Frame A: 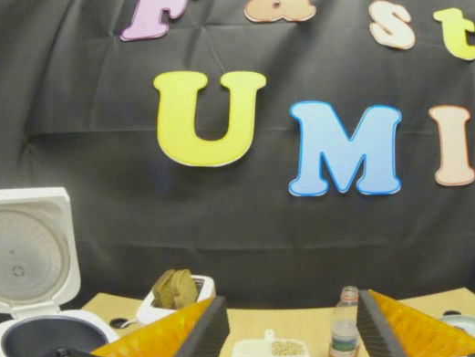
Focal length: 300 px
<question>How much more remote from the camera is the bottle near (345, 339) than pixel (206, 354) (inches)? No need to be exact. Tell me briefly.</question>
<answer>Around 13 inches, I think.</answer>
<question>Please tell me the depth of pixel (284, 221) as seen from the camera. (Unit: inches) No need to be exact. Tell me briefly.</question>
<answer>It's roughly 34 inches from the lens.</answer>
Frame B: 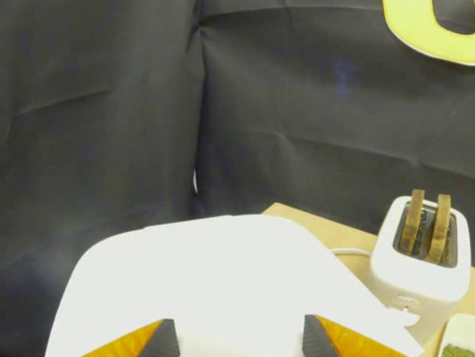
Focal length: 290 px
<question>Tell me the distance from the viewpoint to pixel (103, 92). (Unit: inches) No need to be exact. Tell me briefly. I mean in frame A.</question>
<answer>Pixel (103, 92) sits about 36 inches away.</answer>
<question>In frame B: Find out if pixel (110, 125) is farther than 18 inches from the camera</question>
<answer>yes</answer>
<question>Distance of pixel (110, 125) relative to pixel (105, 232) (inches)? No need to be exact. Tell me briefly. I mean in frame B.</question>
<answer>I'd say 13 inches.</answer>
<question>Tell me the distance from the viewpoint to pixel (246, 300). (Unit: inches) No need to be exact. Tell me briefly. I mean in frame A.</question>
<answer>Looks like 35 inches.</answer>
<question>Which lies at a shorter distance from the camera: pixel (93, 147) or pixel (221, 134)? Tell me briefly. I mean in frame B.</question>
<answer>It's pixel (93, 147).</answer>
